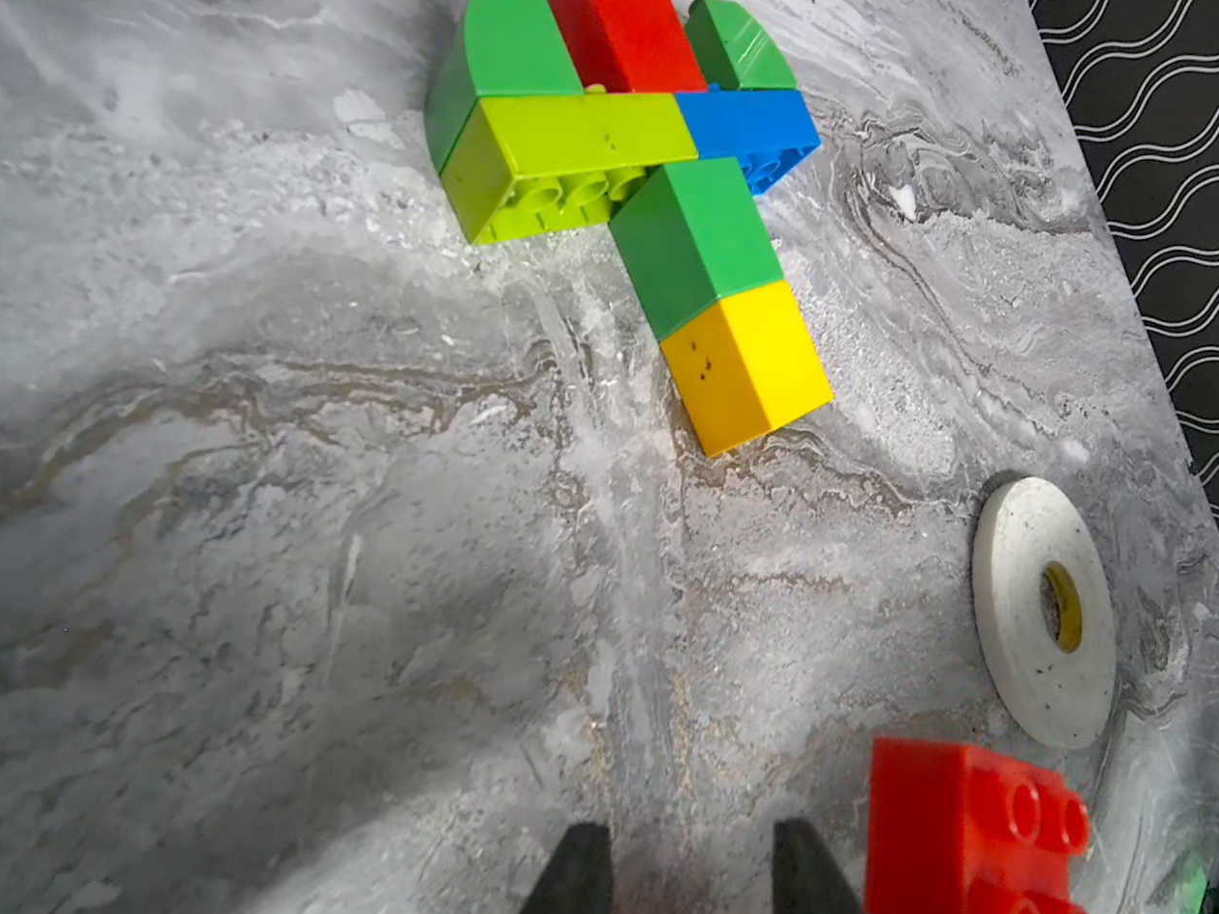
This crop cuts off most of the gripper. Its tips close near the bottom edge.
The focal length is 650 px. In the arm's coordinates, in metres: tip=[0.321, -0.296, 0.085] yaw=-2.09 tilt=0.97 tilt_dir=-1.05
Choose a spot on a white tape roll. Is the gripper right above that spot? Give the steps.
White tape roll: at (1037, 576)
Spot straight below the gripper: (512, 811)
Error right in the image ~ 0.247 m
Error up in the image ~ 0.079 m
Image right, in the arm's axes = (cos(yaw), sin(yaw)) = (cos(-2.09), sin(-2.09)) = (-0.496, -0.868)
Image up, in the arm's axes = (-sin(yaw), cos(yaw)) = (0.868, -0.496)
Move = error right * image right + error up * image up = 0.247 * (-0.496, -0.868) + 0.079 * (0.868, -0.496) = (-0.054, -0.254) m
New position = tip + move = (0.321, -0.296) + (-0.054, -0.254) = (0.267, -0.550) m
Distance to move = sqrt((-0.054)**2 + (-0.254)**2) = 0.260 m
Lined up (within 0.02 m)? 0.260 >= 0.02, so no
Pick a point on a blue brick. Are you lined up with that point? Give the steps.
Blue brick: at (754, 125)
Spot straight below the gripper: (512, 811)
Error right in the image ~ 0.049 m
Error up in the image ~ 0.190 m
Image right, in the arm's axes = (cos(yaw), sin(yaw)) = (cos(-2.09), sin(-2.09)) = (-0.496, -0.868)
Image up, in the arm's axes = (-sin(yaw), cos(yaw)) = (0.868, -0.496)
Move = error right * image right + error up * image up = 0.049 * (-0.496, -0.868) + 0.190 * (0.868, -0.496) = (0.141, -0.137) m
New position = tip + move = (0.321, -0.296) + (0.141, -0.137) = (0.462, -0.433) m
Distance to move = sqrt(0.141**2 + (-0.137)**2) = 0.197 m
Lined up (within 0.02 m)? 0.197 >= 0.02, so no
